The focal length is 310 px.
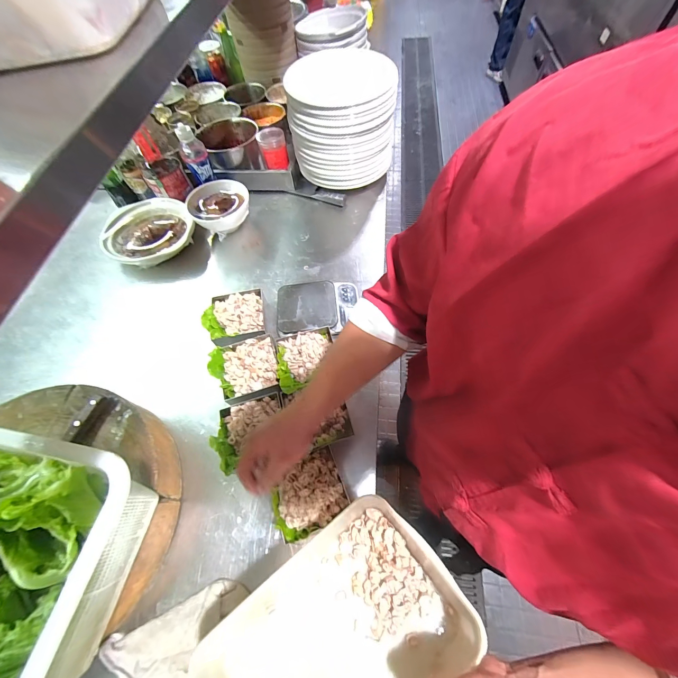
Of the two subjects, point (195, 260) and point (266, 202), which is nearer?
point (195, 260)

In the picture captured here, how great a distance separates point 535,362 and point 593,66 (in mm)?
182

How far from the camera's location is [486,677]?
30.2cm

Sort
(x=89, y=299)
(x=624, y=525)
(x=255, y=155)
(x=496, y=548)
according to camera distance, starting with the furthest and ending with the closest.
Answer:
(x=255, y=155) > (x=89, y=299) > (x=496, y=548) > (x=624, y=525)

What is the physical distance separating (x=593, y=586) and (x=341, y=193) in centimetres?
97.9

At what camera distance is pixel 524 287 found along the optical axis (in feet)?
0.696

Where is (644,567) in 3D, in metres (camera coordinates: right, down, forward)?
(0.197, 0.147, 0.199)

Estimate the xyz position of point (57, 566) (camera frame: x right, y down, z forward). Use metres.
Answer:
(-0.395, 0.319, 0.434)

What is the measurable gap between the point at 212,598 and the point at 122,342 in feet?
2.121

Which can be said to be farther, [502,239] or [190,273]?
[190,273]

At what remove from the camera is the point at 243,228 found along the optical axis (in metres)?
0.942

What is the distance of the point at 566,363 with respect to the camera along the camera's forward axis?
0.654ft

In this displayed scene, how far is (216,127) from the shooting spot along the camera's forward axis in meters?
1.039

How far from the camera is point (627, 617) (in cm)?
23.4

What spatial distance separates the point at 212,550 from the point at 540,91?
2.393 feet

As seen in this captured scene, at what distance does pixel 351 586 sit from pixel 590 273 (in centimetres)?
49.2

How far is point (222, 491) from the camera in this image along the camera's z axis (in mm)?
593

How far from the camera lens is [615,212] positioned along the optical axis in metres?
0.166

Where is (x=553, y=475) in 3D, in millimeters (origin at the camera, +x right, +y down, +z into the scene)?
(164, 104, 235)

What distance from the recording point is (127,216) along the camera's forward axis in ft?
3.102

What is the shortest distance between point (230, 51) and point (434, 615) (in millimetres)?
1840

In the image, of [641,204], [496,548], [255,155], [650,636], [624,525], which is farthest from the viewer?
[255,155]

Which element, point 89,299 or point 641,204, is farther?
point 89,299
